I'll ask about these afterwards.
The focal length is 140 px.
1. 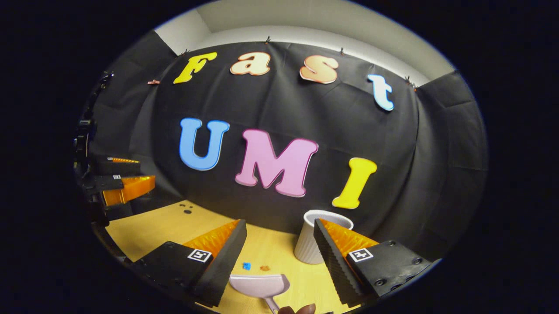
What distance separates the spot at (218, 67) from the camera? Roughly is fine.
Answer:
60 centimeters
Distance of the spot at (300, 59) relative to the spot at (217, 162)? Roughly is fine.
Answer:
81 centimeters
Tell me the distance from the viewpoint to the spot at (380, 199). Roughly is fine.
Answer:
62 centimeters
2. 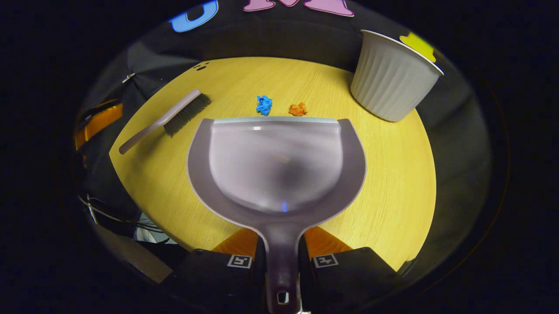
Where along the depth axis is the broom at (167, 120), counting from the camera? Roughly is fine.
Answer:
21 centimeters
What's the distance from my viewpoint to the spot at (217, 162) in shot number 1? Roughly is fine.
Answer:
70 centimeters
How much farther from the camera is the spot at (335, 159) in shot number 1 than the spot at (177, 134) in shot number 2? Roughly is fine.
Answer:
37 centimeters
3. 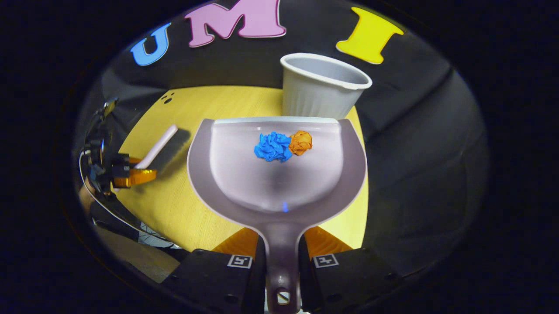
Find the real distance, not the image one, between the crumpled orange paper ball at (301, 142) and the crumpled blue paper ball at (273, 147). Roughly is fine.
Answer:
4 centimeters
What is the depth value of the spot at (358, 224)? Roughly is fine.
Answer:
21 centimeters
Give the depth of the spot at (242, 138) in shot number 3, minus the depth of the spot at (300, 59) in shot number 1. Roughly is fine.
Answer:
-40 centimeters
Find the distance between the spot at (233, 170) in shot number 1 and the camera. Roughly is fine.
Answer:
71 centimeters
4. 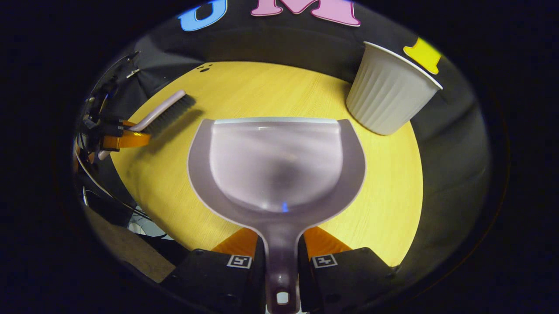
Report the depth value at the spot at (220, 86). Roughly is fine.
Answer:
35 centimeters
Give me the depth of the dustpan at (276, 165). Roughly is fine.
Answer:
17 centimeters
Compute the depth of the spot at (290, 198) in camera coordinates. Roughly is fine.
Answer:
16 centimeters
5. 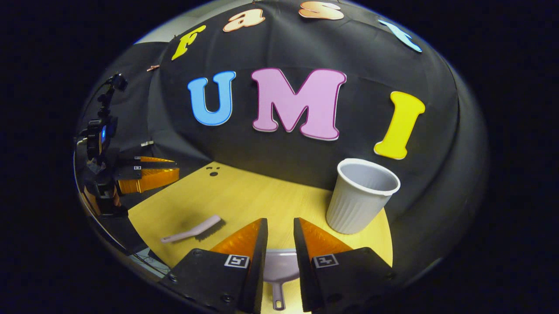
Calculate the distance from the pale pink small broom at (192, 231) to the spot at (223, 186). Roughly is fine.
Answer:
33 centimeters
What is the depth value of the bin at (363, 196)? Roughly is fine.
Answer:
30 centimeters
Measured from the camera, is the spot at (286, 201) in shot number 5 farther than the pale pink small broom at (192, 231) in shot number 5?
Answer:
Yes
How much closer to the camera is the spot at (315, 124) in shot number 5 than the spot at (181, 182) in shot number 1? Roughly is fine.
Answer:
19 centimeters
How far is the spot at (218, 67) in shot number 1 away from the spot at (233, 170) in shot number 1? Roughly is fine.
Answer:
72 centimeters
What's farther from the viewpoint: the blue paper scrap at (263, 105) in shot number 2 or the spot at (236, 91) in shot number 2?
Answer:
The spot at (236, 91) in shot number 2
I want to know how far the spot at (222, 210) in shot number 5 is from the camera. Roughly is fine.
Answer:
47 centimeters
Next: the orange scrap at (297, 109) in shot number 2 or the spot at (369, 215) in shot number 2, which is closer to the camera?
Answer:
The spot at (369, 215) in shot number 2
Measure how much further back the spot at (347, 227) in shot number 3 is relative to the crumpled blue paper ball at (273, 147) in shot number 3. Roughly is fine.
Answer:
3 centimeters
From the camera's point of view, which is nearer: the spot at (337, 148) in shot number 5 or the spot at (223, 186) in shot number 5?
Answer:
The spot at (337, 148) in shot number 5
